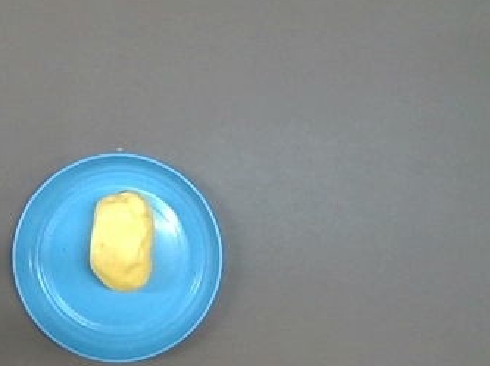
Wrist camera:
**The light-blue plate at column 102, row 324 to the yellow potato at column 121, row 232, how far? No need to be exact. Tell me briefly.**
roughly 105 millimeters

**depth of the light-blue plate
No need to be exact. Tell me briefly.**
Looks like 553 millimeters.

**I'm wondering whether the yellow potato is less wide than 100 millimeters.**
Yes

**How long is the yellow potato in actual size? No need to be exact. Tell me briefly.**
89 millimeters.

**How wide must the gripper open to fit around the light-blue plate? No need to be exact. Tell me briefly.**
197 millimeters wide.

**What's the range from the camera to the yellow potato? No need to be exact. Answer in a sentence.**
I'd estimate 504 millimeters.

